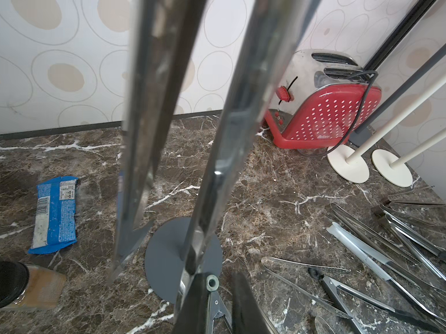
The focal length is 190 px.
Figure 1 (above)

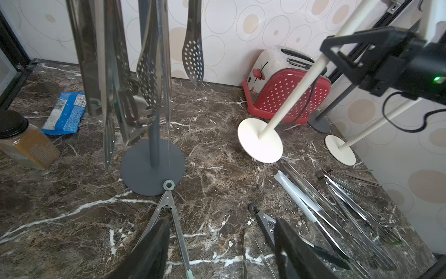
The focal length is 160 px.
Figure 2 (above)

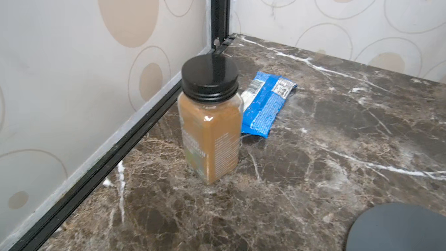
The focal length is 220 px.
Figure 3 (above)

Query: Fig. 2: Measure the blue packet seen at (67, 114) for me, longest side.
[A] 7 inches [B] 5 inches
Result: B
